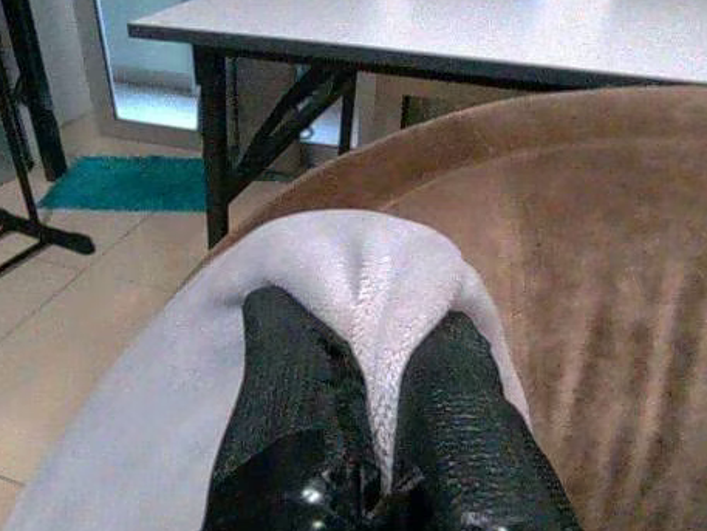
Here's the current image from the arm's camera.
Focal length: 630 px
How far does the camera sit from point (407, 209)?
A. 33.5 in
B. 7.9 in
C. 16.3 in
C

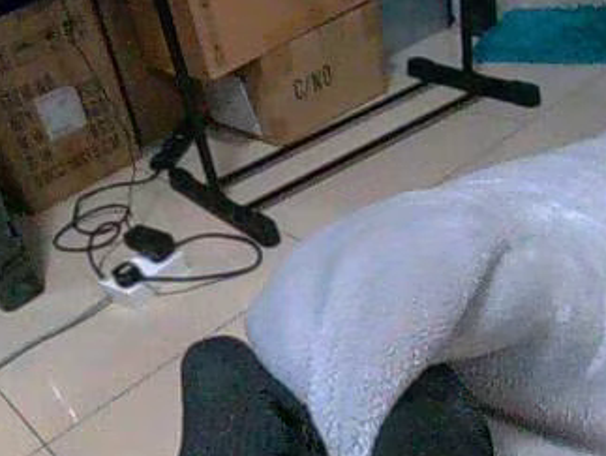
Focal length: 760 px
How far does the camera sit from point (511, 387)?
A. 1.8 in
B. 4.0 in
B

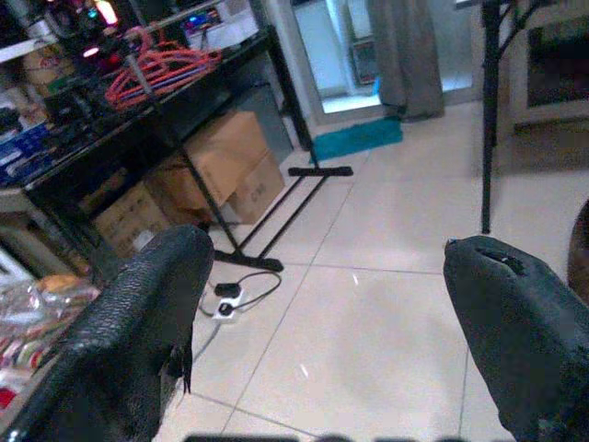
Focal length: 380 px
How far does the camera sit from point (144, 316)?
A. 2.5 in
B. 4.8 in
A

